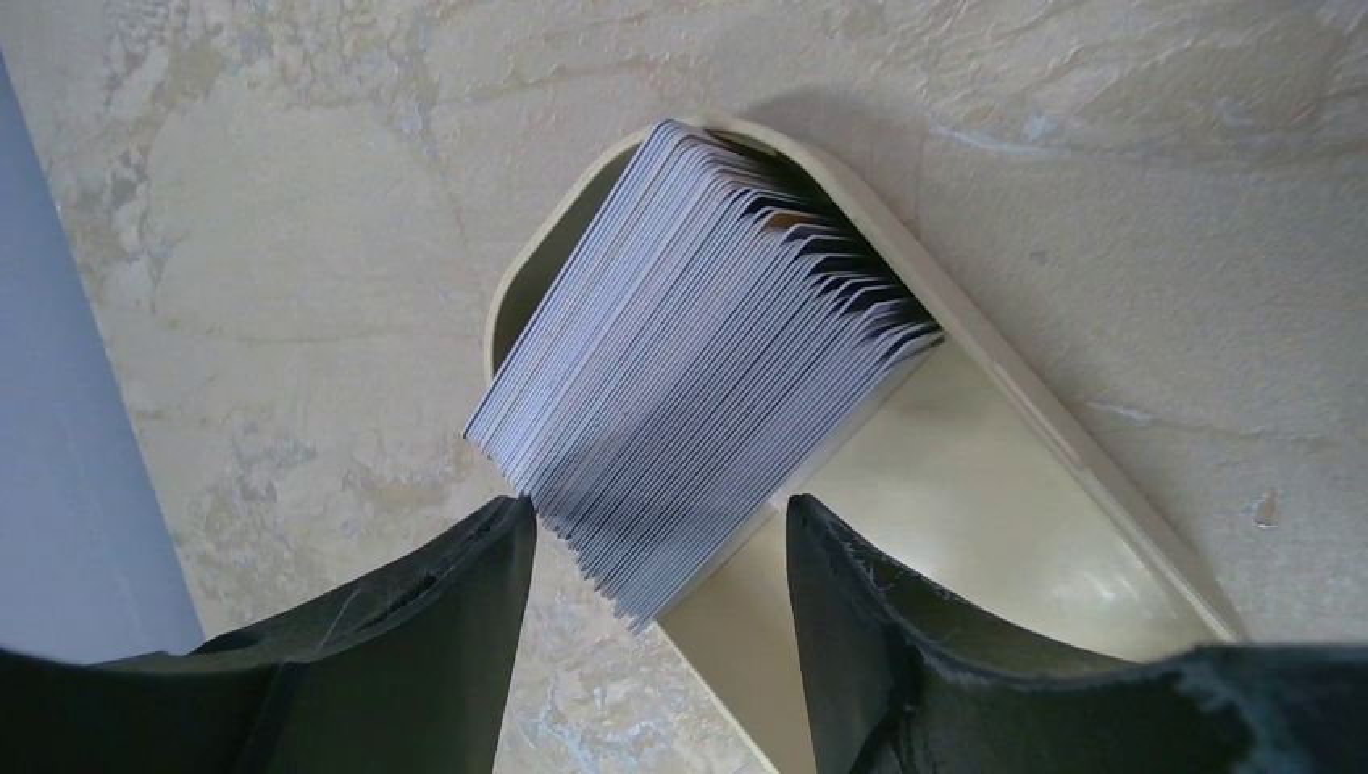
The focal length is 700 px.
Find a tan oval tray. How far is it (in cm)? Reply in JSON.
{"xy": [967, 474], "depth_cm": 17.1}
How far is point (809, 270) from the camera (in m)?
0.119
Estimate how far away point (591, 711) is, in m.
0.247
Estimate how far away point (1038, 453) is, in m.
0.163
